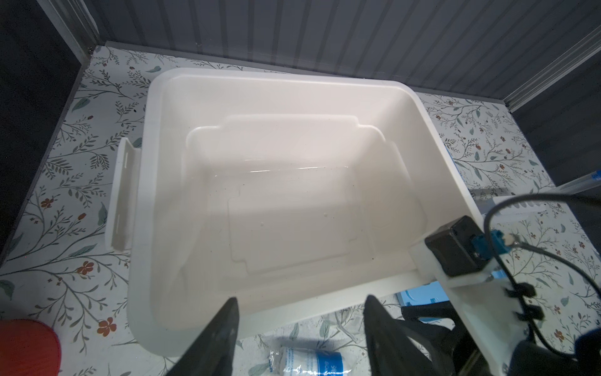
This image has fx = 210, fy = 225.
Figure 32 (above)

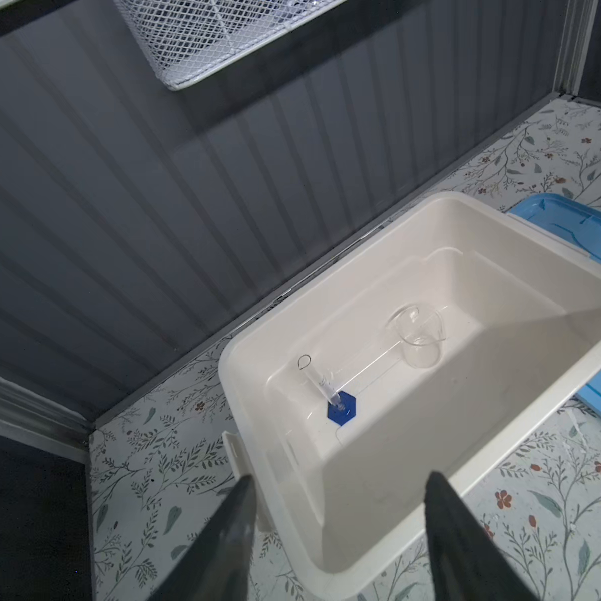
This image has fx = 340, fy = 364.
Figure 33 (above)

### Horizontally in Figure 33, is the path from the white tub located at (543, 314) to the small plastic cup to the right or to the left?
left

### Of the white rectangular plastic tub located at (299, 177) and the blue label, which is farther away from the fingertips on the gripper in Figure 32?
white rectangular plastic tub

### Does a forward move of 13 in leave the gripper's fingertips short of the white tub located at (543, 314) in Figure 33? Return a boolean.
False

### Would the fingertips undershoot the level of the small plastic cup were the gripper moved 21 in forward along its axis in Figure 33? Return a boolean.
False

